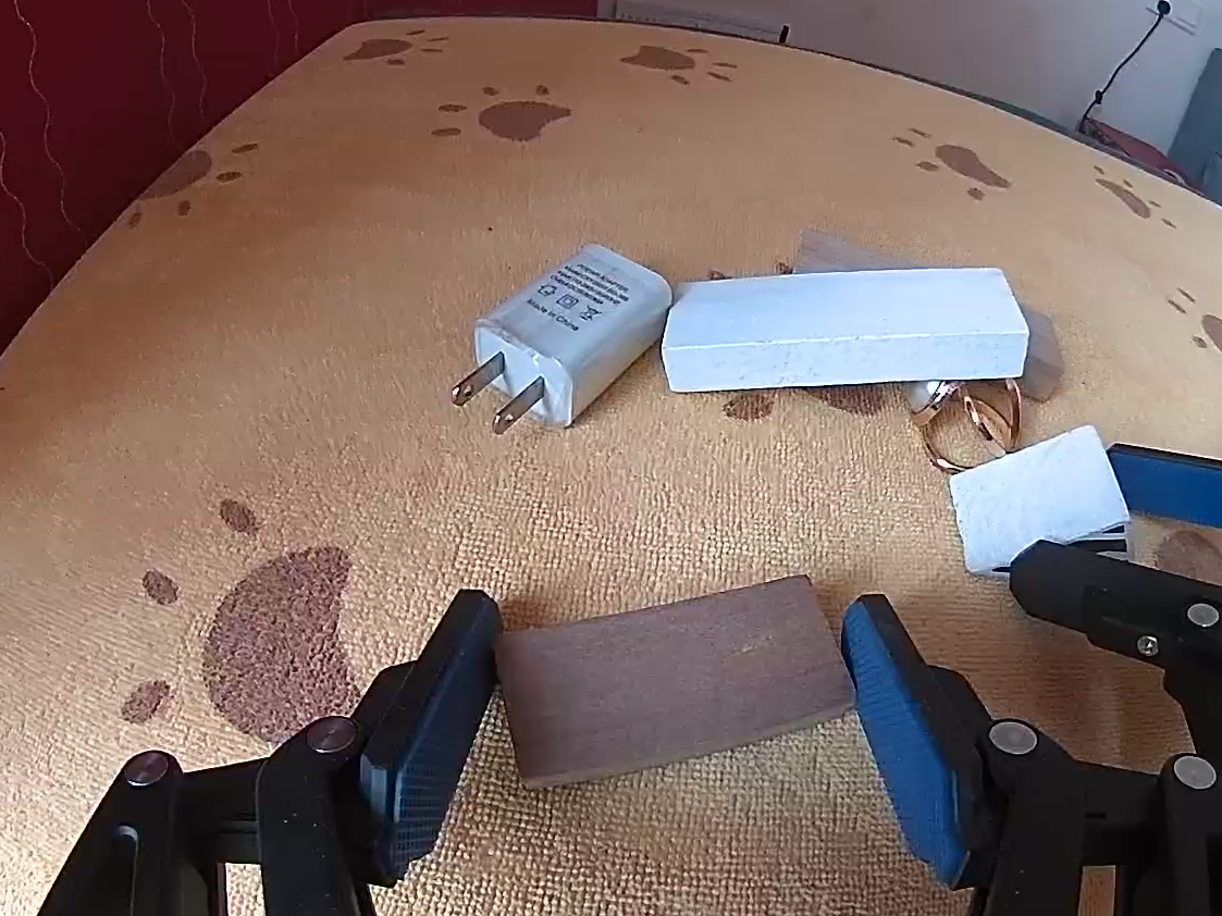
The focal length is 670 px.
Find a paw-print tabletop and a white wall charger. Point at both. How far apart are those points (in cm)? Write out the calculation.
Paw-print tabletop: at (124, 367), depth ~ 15.0 cm
White wall charger: at (570, 334), depth ~ 15.0 cm
Difference in the image plane ~ 13.9 cm
Depth difference = 15.0 - 15.0 = 0.0 cm
Distance = sqrt(difference in the image plane**2 + depth difference**2) = sqrt(13.9**2 + 0.0**2) = 13.9 cm
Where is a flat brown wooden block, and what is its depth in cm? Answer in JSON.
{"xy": [674, 693], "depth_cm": 10.7}
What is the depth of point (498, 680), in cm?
11.0
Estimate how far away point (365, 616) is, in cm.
12.1
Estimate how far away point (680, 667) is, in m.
0.109
